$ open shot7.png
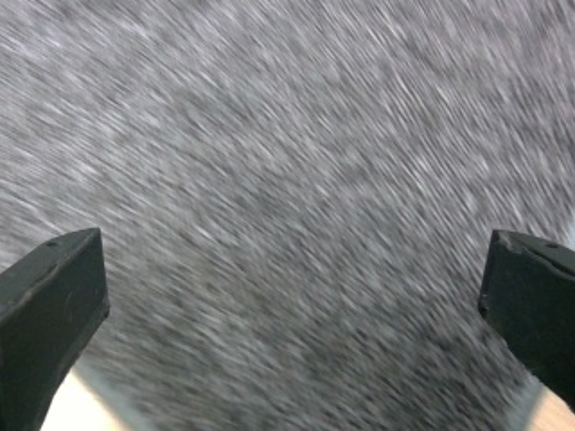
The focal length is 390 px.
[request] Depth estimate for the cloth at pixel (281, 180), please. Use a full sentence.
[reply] The cloth at pixel (281, 180) is at a depth of 0.139 m.
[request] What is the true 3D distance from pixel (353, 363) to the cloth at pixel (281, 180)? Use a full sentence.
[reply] distance from pixel (353, 363) to the cloth at pixel (281, 180) is roughly 0.064 m
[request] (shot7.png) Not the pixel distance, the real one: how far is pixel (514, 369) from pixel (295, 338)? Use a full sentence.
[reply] A string stretched from pixel (514, 369) to pixel (295, 338) would measure 0.061 m.
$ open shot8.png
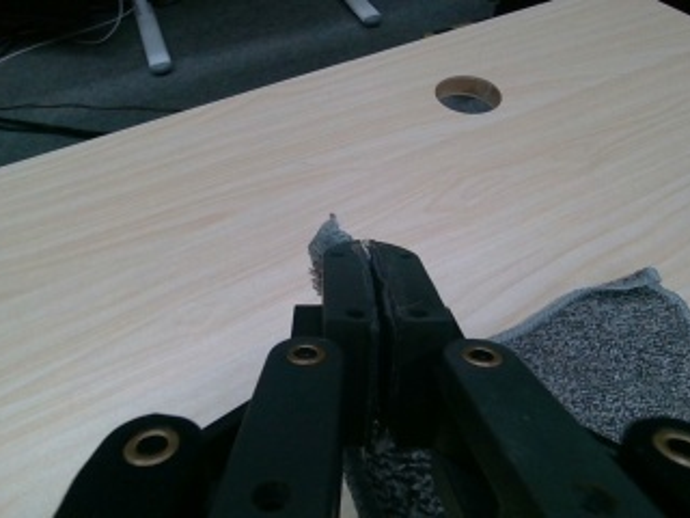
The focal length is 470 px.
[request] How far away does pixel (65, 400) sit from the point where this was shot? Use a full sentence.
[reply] Along the camera's viewing axis, pixel (65, 400) is 0.215 m out.
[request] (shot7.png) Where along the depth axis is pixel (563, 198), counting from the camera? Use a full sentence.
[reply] The depth of pixel (563, 198) is 0.138 m.
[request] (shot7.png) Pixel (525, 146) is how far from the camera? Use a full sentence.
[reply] In camera coordinates, pixel (525, 146) has a depth of 0.147 m.
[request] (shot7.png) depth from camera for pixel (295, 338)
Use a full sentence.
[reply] Pixel (295, 338) has a depth from the camera of 0.115 m.
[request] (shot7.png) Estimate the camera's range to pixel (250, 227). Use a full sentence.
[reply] In camera coordinates, pixel (250, 227) has a depth of 0.131 m.
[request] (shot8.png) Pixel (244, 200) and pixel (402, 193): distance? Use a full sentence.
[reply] Going straight from pixel (244, 200) to pixel (402, 193) covers 0.100 m.
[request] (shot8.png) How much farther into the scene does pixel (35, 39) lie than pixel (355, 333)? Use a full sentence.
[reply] Along the optical axis, pixel (35, 39) is offset behind pixel (355, 333) by 1.548 m.
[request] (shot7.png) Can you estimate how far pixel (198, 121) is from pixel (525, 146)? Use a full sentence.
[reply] The distance from pixel (525, 146) to pixel (198, 121) is 0.121 m.
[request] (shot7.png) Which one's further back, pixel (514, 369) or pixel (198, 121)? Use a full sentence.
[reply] Of pixel (514, 369) and pixel (198, 121), the one with the larger depth is pixel (198, 121).
